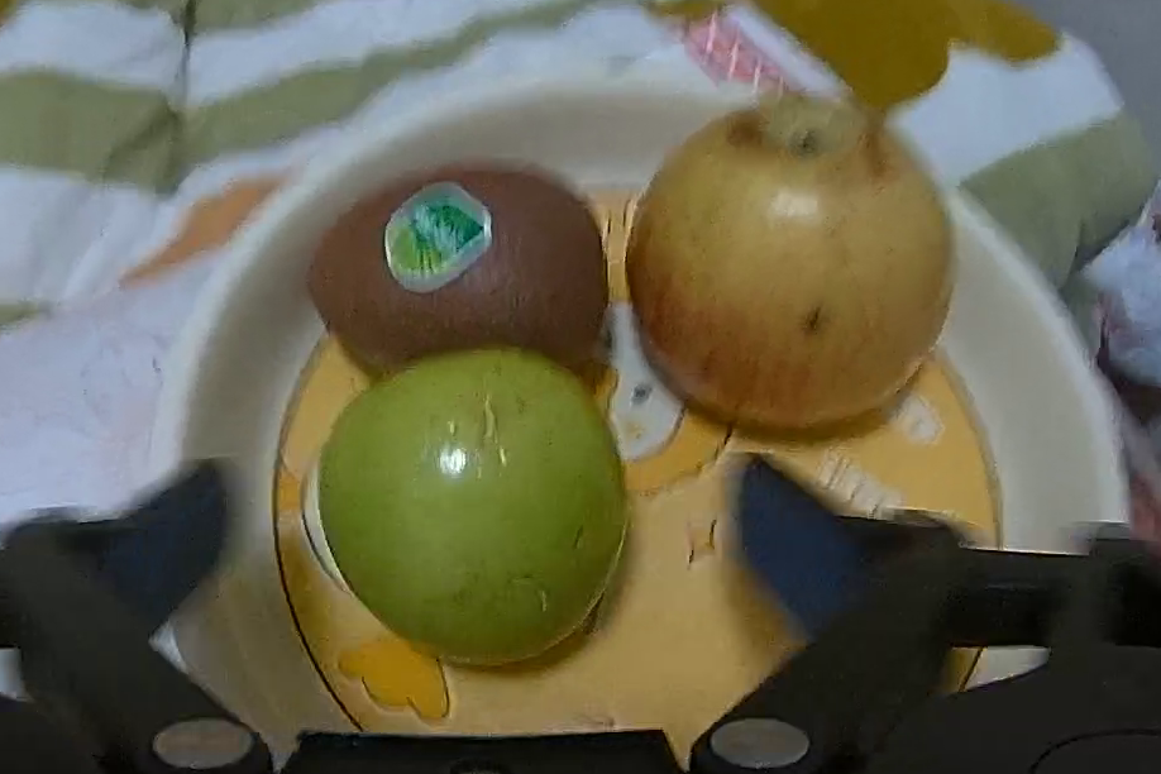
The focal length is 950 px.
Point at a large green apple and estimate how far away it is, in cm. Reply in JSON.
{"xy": [471, 497], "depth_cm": 13.8}
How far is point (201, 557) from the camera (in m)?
0.128
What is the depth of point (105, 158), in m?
0.486
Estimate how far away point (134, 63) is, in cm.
53.5
